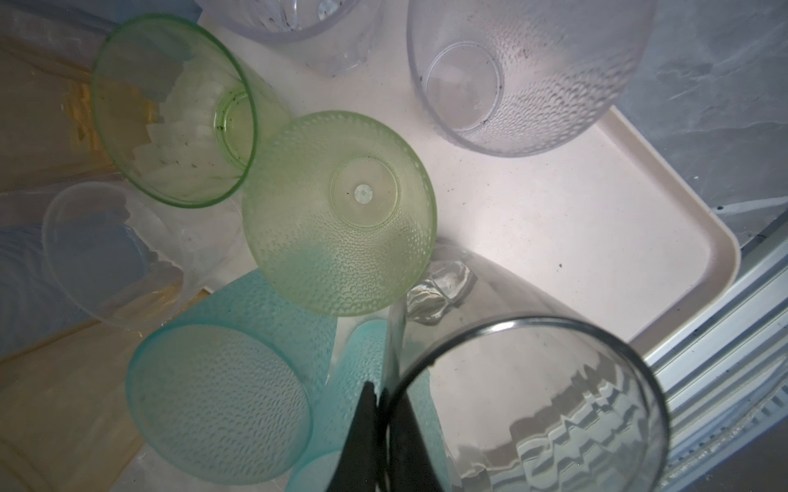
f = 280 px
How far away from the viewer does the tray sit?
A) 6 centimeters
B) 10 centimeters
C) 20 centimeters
C) 20 centimeters
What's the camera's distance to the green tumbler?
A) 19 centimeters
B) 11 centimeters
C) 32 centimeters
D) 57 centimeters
B) 11 centimeters
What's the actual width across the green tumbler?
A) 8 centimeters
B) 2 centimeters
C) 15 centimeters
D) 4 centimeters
A) 8 centimeters
